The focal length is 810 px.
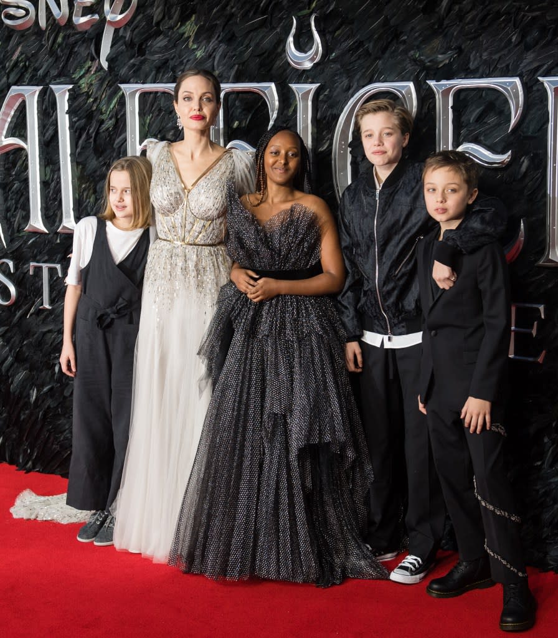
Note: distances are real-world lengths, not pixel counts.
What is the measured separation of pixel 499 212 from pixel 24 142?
2.74 metres

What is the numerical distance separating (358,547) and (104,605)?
1.00 m

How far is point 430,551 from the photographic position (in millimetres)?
3217

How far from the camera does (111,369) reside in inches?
145

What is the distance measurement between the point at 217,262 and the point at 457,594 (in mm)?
1623

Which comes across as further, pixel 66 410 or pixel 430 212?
pixel 66 410

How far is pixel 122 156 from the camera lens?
4.19m

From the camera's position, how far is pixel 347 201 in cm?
331

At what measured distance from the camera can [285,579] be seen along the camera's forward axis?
3.08 metres

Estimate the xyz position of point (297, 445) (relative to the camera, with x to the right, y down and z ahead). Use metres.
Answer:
(0.07, 0.48, 3.07)

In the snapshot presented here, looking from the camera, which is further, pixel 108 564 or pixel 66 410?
pixel 66 410

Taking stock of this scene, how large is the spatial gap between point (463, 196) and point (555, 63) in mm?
773

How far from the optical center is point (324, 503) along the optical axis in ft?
10.5

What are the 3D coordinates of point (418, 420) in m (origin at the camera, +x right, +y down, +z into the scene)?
(0.55, 0.40, 3.18)

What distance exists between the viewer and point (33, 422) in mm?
4574

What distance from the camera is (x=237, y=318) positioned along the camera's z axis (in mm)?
3270

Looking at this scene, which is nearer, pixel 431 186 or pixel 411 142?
pixel 431 186

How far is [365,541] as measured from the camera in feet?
11.1

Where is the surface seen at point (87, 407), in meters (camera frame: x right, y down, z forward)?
(-0.88, 0.41, 3.72)

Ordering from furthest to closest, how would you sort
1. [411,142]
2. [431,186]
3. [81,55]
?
[81,55]
[411,142]
[431,186]

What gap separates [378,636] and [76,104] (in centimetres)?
304

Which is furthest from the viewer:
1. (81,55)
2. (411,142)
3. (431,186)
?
(81,55)

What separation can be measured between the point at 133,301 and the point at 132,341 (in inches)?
7.1
